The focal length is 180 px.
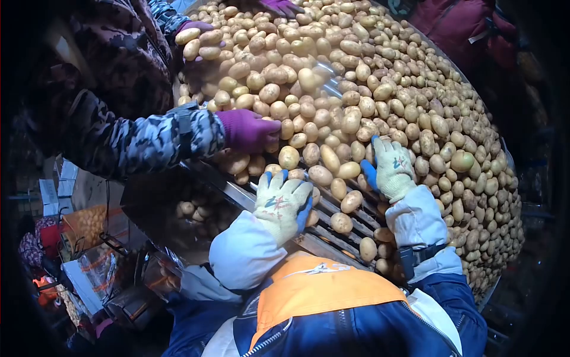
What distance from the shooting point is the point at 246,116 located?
32.9 centimetres

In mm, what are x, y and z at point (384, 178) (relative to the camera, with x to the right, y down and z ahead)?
(204, 7, 338)

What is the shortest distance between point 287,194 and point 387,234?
11.06 inches

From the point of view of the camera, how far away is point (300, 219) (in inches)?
13.37

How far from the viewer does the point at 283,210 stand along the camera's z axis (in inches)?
12.53

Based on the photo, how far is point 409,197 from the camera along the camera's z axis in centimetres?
28.3

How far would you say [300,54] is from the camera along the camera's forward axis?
42.3 centimetres

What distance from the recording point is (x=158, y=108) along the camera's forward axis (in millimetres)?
345

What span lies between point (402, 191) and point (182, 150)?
414 millimetres

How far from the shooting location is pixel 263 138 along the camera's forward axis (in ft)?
1.176

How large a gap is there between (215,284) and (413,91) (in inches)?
27.96

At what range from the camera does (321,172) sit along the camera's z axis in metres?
0.412

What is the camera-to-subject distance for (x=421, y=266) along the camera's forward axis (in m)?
0.240

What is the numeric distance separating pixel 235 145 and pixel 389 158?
0.315 m

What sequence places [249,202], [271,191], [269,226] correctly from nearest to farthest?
[269,226] < [271,191] < [249,202]

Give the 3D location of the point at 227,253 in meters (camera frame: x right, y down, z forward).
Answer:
(-0.099, 0.132, 0.280)

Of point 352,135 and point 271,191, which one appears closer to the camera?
point 271,191

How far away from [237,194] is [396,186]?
33.7cm

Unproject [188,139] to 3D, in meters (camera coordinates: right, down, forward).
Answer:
(-0.161, -0.058, 0.267)

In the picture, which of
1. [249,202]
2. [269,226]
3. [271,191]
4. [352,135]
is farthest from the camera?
[352,135]

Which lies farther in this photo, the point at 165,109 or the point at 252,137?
the point at 165,109

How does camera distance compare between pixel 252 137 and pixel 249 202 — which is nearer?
pixel 252 137

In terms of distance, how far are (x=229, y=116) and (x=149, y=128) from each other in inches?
5.77
